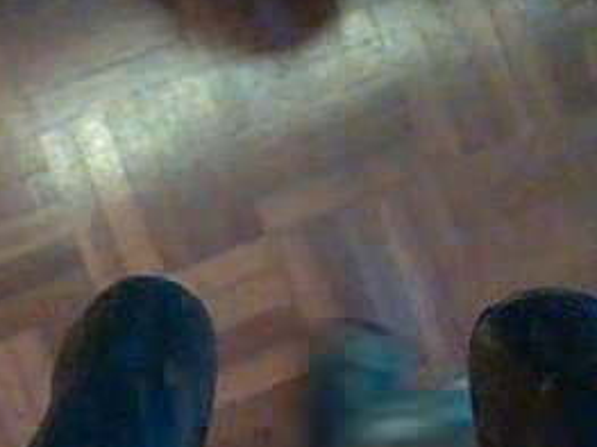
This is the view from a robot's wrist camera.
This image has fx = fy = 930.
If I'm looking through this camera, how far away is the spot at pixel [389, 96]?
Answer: about 64.5 centimeters
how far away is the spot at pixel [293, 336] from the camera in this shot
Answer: about 64.4 centimeters
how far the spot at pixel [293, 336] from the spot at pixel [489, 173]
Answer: about 17.8 centimeters
